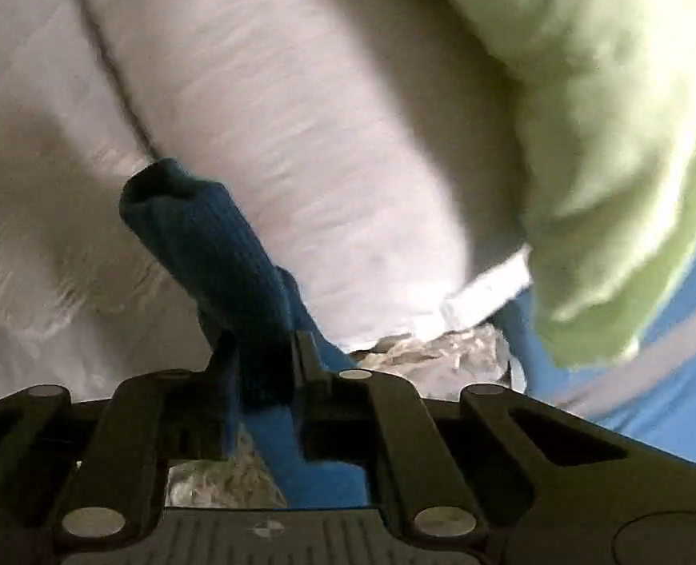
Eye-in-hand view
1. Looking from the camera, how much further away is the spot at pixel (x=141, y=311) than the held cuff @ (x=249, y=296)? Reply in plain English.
The camera's distance to the spot at pixel (x=141, y=311) is greater than its distance to the held cuff @ (x=249, y=296) by 16.0 cm.
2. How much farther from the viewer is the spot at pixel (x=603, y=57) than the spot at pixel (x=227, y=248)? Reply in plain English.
The distance from the camera to the spot at pixel (x=603, y=57) minus the distance to the spot at pixel (x=227, y=248) comes out to 6.9 cm.
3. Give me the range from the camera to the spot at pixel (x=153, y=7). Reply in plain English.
The spot at pixel (x=153, y=7) is at a depth of 27.7 cm.
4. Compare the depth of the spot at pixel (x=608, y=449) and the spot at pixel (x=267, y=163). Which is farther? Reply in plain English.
When the spot at pixel (x=608, y=449) and the spot at pixel (x=267, y=163) are compared by camera distance, the farther is the spot at pixel (x=267, y=163).
